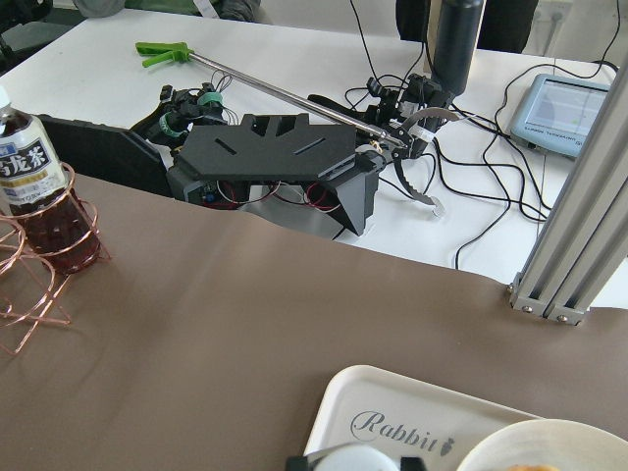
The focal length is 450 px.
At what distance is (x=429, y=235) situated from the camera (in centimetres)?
67.2

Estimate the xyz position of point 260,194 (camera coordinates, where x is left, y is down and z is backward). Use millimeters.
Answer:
(89, -64, -736)

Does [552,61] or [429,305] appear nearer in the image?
[429,305]

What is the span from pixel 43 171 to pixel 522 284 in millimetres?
479

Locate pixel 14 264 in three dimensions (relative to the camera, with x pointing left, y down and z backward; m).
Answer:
(0.367, 0.037, -0.551)

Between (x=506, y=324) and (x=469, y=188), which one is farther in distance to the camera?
(x=469, y=188)

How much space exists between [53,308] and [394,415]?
0.386 meters

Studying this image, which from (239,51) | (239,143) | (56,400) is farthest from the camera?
(239,51)

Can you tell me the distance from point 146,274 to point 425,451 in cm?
35.2

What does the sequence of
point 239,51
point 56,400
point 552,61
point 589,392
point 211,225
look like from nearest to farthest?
point 589,392, point 56,400, point 211,225, point 552,61, point 239,51

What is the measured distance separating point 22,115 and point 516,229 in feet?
2.075

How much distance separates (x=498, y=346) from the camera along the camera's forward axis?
0.439 meters

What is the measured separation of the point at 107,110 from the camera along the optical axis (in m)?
0.943

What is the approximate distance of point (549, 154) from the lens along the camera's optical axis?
76.8 cm

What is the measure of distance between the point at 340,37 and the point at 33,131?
0.826 meters

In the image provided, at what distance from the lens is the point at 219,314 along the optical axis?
1.596ft

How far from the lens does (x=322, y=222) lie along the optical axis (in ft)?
2.300

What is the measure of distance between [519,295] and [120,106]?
2.811 feet

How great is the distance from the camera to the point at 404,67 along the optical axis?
982mm

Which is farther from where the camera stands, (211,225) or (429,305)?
(211,225)

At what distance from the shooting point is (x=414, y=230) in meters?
0.681

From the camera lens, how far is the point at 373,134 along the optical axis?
722 mm

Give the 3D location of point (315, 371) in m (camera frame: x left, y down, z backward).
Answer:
(0.000, 0.133, -0.438)
